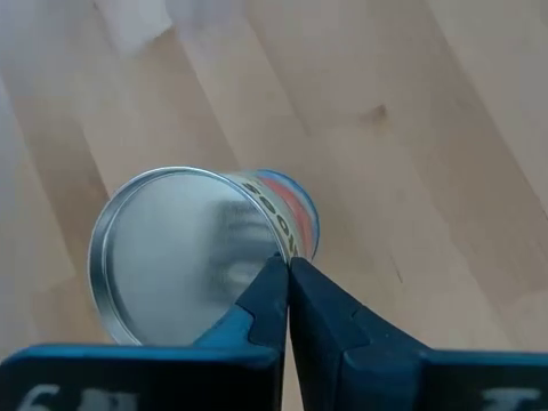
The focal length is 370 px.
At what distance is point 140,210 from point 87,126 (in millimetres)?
172

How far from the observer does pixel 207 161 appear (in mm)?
242

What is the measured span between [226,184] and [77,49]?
222mm

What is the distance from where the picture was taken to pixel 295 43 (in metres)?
0.233

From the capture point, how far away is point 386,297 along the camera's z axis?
0.717 feet

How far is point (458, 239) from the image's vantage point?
0.212m

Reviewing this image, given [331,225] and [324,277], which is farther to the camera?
[331,225]

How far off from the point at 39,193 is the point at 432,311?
28.0 centimetres

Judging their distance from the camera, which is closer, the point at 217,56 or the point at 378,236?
the point at 378,236

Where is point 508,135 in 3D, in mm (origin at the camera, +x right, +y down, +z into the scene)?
(128, -38, 209)

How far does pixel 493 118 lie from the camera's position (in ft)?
0.691

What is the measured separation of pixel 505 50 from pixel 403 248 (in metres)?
0.122

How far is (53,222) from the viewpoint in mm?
263

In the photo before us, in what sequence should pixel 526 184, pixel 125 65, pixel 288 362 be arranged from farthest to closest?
pixel 125 65 > pixel 288 362 > pixel 526 184

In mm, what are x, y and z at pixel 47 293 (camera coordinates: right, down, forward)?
(-169, 66, 262)

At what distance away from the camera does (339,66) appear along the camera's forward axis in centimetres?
22.7

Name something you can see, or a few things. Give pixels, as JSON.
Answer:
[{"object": "orange-red label", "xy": [293, 206]}]

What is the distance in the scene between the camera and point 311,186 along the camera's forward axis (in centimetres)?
22.9
